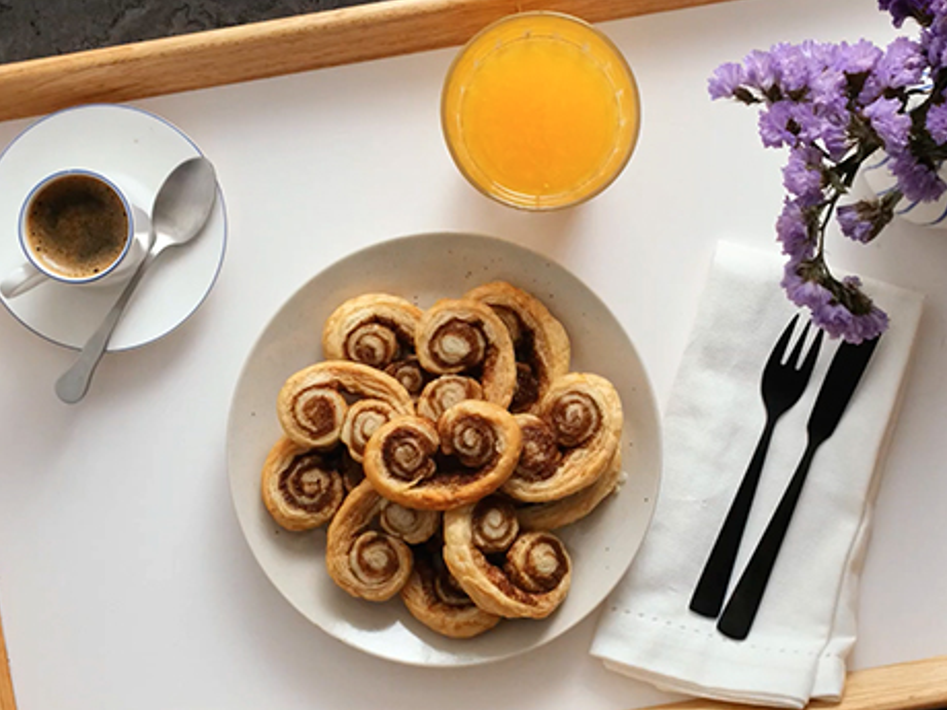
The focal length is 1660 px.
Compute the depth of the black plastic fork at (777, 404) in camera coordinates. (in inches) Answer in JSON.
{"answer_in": 32.5}

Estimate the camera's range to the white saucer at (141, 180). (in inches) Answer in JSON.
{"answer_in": 32.2}

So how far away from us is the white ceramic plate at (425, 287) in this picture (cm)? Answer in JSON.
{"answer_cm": 82.0}

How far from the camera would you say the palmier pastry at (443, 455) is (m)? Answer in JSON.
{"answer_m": 0.783}

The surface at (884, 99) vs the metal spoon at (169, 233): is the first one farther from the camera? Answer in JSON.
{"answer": false}

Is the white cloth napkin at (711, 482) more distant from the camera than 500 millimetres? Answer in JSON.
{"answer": true}

